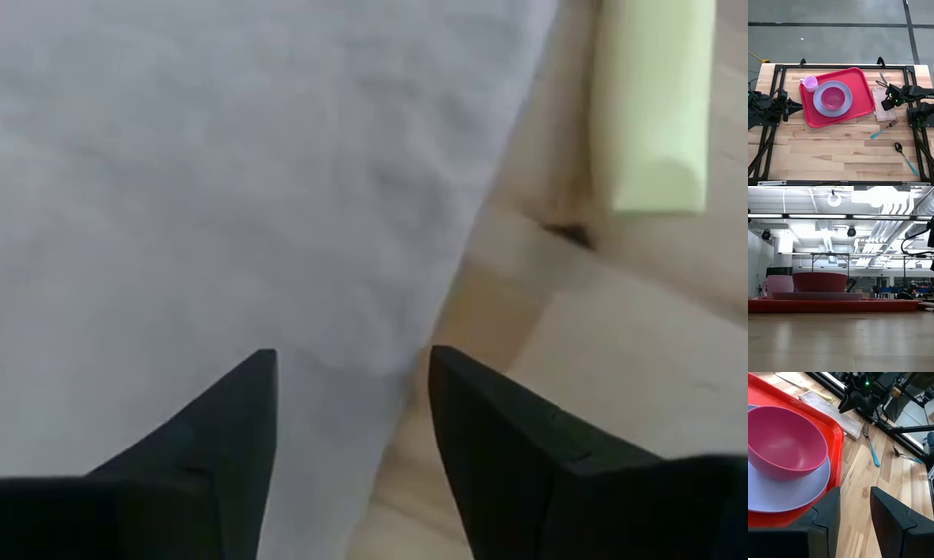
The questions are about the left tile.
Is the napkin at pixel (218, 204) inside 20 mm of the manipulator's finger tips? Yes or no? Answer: No
